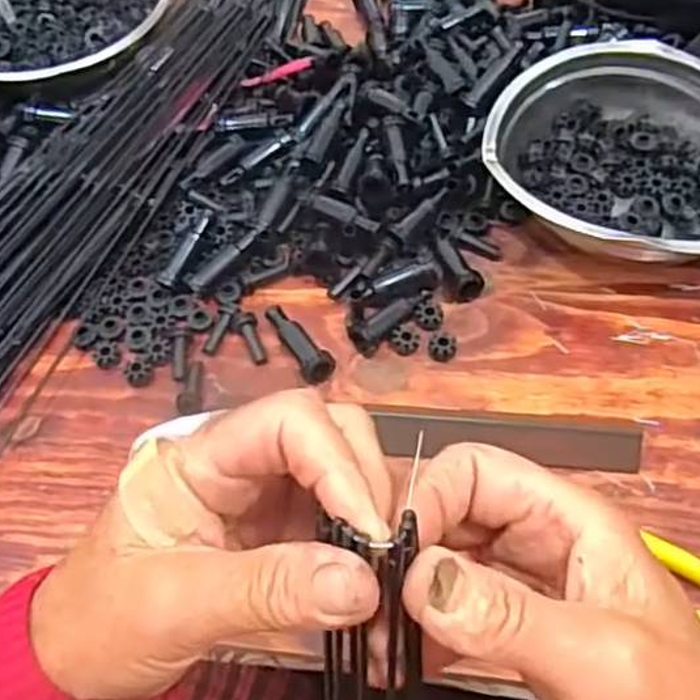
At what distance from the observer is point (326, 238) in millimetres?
601

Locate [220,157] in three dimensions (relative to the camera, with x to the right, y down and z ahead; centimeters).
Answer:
(-10.6, -15.7, 64.6)

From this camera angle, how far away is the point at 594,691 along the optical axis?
22.3 cm

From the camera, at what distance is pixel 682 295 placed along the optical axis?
0.584 m

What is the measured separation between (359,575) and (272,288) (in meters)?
0.401

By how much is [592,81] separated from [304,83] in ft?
0.796

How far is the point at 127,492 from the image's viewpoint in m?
0.247

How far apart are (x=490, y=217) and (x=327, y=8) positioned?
341 millimetres

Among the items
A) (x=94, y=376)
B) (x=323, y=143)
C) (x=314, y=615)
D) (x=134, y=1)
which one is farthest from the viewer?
(x=134, y=1)

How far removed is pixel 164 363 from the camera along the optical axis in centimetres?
56.7

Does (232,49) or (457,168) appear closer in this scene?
(457,168)

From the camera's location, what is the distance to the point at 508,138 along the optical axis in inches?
23.76

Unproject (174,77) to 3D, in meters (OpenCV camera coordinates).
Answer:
(-0.150, -0.233, 0.669)

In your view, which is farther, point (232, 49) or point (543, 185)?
point (232, 49)

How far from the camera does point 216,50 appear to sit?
2.245ft

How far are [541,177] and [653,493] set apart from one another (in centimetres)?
24.2

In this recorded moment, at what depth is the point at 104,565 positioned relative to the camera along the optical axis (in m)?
0.241

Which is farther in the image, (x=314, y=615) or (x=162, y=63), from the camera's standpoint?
(x=162, y=63)

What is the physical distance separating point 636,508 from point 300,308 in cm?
25.8

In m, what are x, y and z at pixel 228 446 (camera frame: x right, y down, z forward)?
(-0.036, 0.028, 0.238)

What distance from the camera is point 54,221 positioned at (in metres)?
0.595

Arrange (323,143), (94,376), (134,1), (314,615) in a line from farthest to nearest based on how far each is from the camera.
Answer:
(134,1), (323,143), (94,376), (314,615)

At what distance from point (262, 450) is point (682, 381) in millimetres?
395
